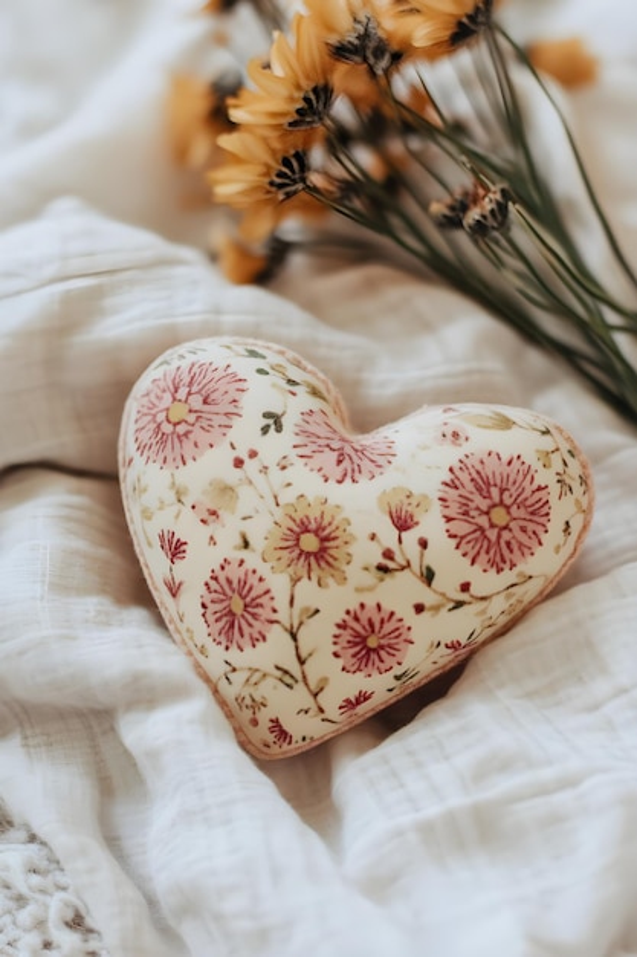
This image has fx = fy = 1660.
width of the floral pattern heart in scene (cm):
12.4
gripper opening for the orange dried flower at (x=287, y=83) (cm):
3.0
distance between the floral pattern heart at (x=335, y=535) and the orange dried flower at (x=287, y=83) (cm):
12.8
